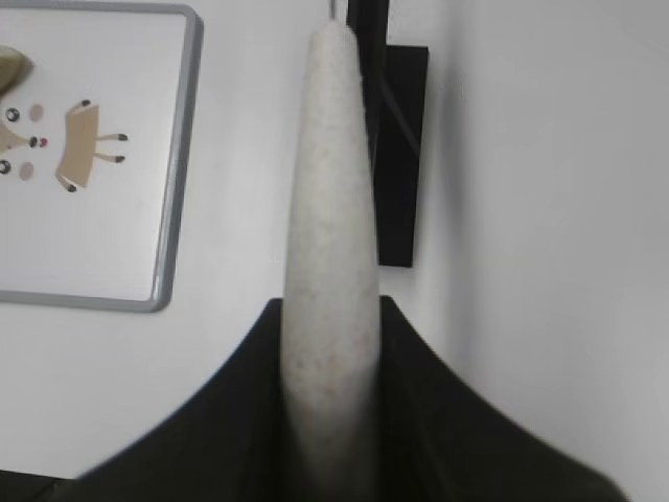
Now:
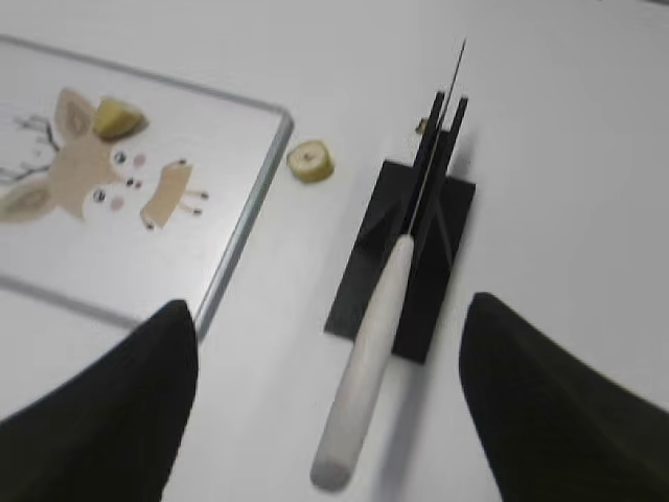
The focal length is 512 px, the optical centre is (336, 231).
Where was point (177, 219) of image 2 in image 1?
[99, 172]
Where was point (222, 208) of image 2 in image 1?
[146, 147]
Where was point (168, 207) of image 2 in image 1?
[85, 161]
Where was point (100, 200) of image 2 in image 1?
[6, 170]
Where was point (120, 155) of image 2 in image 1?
[12, 111]
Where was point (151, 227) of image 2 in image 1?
[72, 189]
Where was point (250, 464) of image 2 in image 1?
hidden
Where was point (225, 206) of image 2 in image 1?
[149, 143]
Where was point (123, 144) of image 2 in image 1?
[12, 98]
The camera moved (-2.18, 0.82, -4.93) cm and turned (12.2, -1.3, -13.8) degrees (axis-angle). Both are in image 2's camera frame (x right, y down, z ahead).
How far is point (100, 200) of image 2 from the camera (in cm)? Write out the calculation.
Match in image 1: (6, 170)
Lens distortion: small
Without the rotation = (6, 170) rotated by (-12.2, 1.3, 13.8) degrees = (38, 205)
Parallax in x = 38 - 100 = -62 px
Pixels from centre = 38 - 336 = -298 px
Depth = (focal length × move right - pixels from centre × move ahead) / parallax = (512 × (-2.18) - (-298) × (-4.93)) / (-62) = (-1116.16 - 1469.14) / (-62) = -2585.3 / (-62) = 41.7 cm
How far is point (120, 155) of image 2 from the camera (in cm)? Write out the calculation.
Match in image 1: (12, 111)
Lens distortion: small
Without the rotation = (12, 111) rotated by (-12.2, 1.3, 13.8) degrees = (64, 154)
Parallax in x = 64 - 120 = -56 px
Pixels from centre = 64 - 336 = -272 px
Depth = (focal length × move right - pixels from centre × move ahead) / parallax = (512 × (-2.18) - (-272) × (-4.93)) / (-56) = (-1116.16 - 1340.96) / (-56) = -2457.12 / (-56) = 43.9 cm
